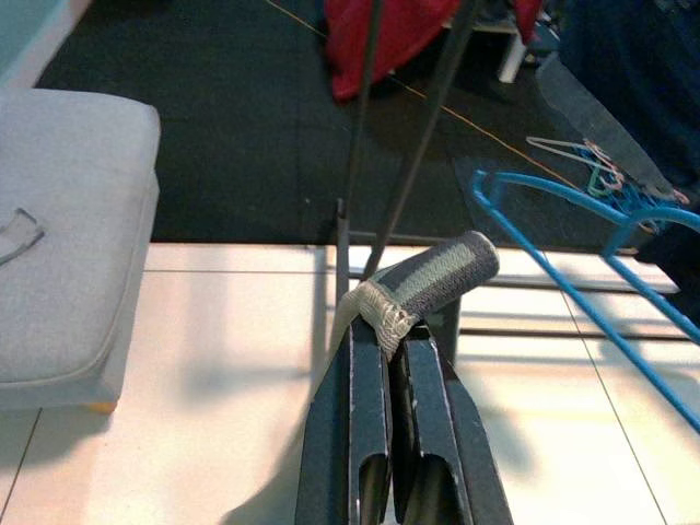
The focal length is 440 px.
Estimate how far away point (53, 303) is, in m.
0.528
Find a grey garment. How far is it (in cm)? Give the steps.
Pixel: (564, 93)
Edge pixels: (541, 66), (659, 196)
Span in the image = sqrt((659 - 541)^2 + (196 - 66)^2) = 176 px
Actual span ≈ 19.7 cm
Distance from the camera = focal length * actual span / span in the image = 440 * 19.7 / 176 = 49.2 cm
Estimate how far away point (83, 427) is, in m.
0.763
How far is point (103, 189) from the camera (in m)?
0.646
